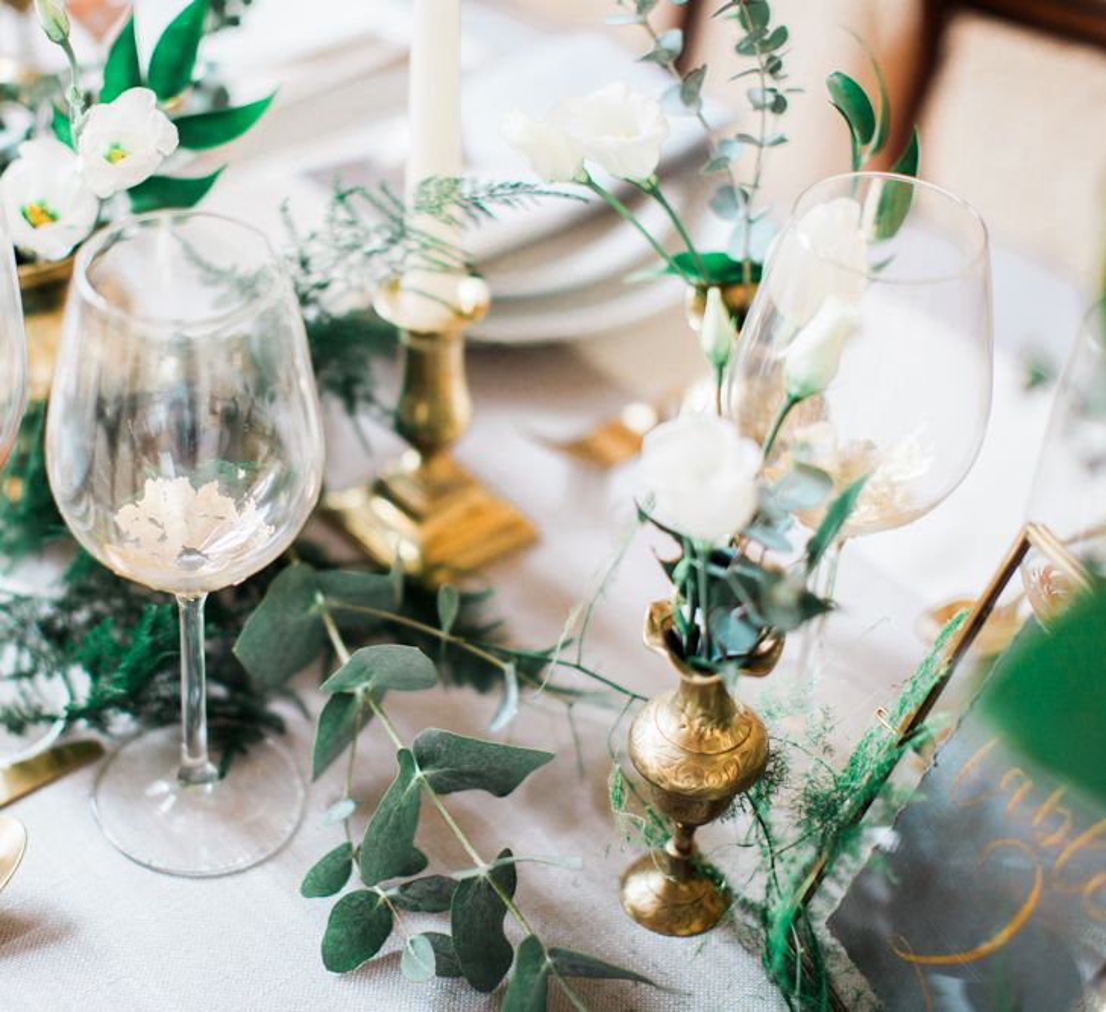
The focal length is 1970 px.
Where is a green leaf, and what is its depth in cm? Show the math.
Pixel: (483, 926)
Endpoints: (478, 990), (502, 850)
Size in the image = sqrt((502 - 478)^2 + (990 - 850)^2) = 142 px
Actual size: about 4.7 cm
Depth = focal length * actual size / size in the image = 1970 * 4.7 / 142 = 65.2 cm
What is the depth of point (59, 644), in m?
0.752
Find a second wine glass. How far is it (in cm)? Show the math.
Pixel: (187, 495)
Endpoints: (178, 213), (201, 873)
Size in the image = sqrt((201 - 178)^2 + (873 - 213)^2) = 660 px
Actual size: about 21.9 cm
Depth = focal length * actual size / size in the image = 1970 * 21.9 / 660 = 65.4 cm
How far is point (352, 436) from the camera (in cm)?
89.1
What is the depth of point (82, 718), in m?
0.730
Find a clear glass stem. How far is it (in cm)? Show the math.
Pixel: (193, 695)
Endpoints: (190, 597), (196, 785)
Size in the image = sqrt((196 - 190)^2 + (785 - 597)^2) = 188 px
Actual size: about 6.7 cm
Depth = focal length * actual size / size in the image = 1970 * 6.7 / 188 = 70.2 cm
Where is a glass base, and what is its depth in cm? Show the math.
Pixel: (197, 810)
Endpoints: (93, 803), (302, 812)
Size in the image = sqrt((302 - 93)^2 + (812 - 803)^2) = 209 px
Actual size: about 7.6 cm
Depth = focal length * actual size / size in the image = 1970 * 7.6 / 209 = 71.6 cm
